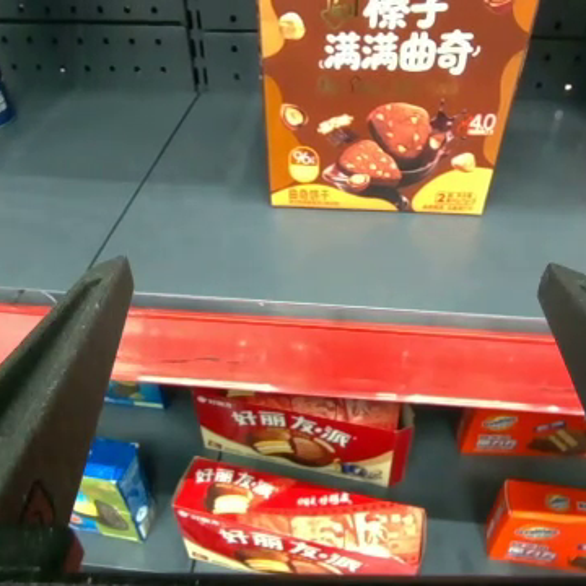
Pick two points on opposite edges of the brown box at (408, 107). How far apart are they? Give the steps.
Physical size ≈ 13.2 cm
Edge pixels: (266, 107), (508, 107)
Size in pixels = 508 - 266 = 242 px
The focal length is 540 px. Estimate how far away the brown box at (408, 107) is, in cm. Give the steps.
Depth = focal length · physical size / size in pixels = 540 · 13.2 / 242 = 29.5 cm
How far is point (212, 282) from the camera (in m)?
0.290
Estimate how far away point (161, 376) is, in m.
0.283
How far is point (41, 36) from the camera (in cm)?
47.4
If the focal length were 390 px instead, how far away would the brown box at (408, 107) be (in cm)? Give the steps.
Depth = focal length · physical size / size in pixels = 390 · 13.2 / 242 = 21.3 cm
